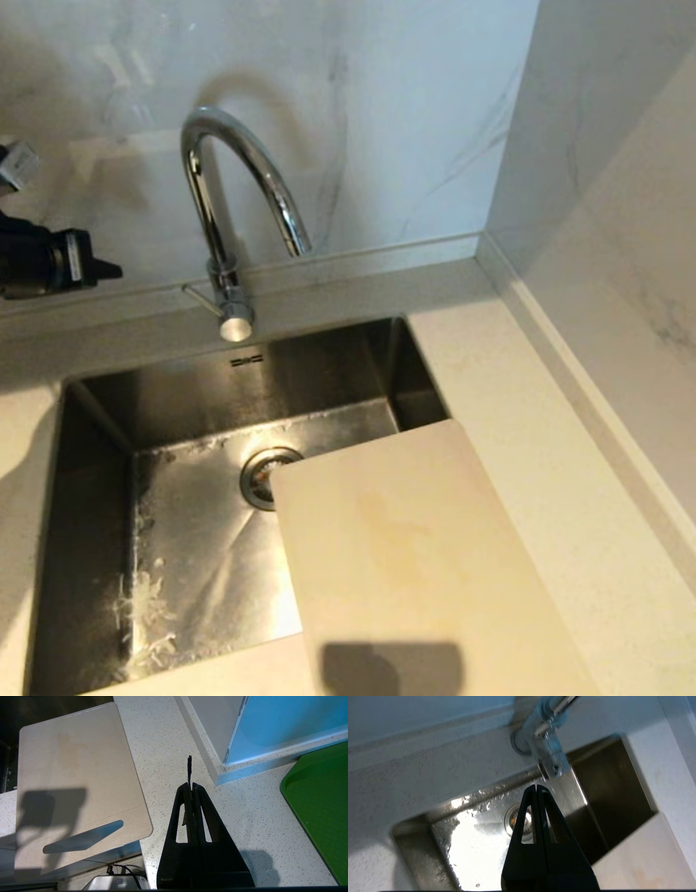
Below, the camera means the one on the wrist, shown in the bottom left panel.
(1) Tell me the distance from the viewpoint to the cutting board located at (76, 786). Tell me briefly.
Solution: The cutting board located at (76, 786) is at a depth of 15.1in.
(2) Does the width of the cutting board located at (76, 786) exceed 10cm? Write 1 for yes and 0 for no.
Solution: 1
